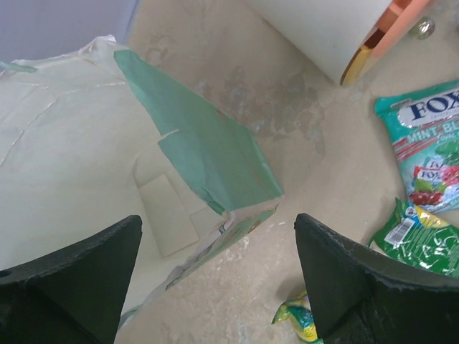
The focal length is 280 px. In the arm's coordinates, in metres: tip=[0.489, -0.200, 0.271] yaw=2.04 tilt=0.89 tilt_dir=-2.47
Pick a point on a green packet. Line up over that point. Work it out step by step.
Green packet: pixel (414, 236)
Spot straight below the gripper: (217, 221)
Gap right in the picture ≈ 0.176 m
Gap up in the picture ≈ -0.043 m
Picture right, in the arm's axes = (cos(yaw), sin(yaw)) = (cos(2.04), sin(2.04)) = (-0.452, 0.892)
Picture up, in the arm's axes = (-sin(yaw), cos(yaw)) = (-0.892, -0.452)
Move = gap right · picture right + gap up · picture up = 0.176 · (-0.452, 0.892) + (-0.043) · (-0.892, -0.452) = (-0.041, 0.176) m
Goal = tip + move = (0.489, -0.200) + (-0.041, 0.176) = (0.448, -0.024) m
Distance to move = √((-0.041)² + 0.176²) = 0.181 m
Lined up to begin with (within 0.02 m)? 0.181 ≥ 0.02, so no
